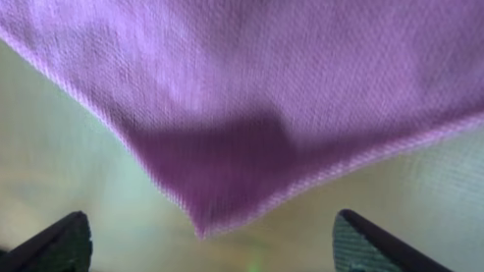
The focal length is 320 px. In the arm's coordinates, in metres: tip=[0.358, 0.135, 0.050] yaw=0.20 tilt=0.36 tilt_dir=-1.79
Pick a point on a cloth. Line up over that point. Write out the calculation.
Cloth: pixel (274, 61)
Spot straight below the gripper: (229, 102)
Gap right in the image ~ 0.016 m
Gap up in the image ~ 0.023 m
Image right, in the arm's axes = (cos(yaw), sin(yaw)) = (cos(0.20), sin(0.20)) = (0.980, 0.199)
Image up, in the arm's axes = (-sin(yaw), cos(yaw)) = (-0.199, 0.980)
Move = gap right * image right + gap up * image up = 0.016 * (0.980, 0.199) + 0.023 * (-0.199, 0.980) = (0.011, 0.026) m
Target = tip + move = (0.358, 0.135) + (0.011, 0.026) = (0.369, 0.161) m
Length of the move = sqrt(0.011**2 + 0.026**2) = 0.028 m
Already lined up (within 0.02 m)? 0.028 >= 0.02, so no
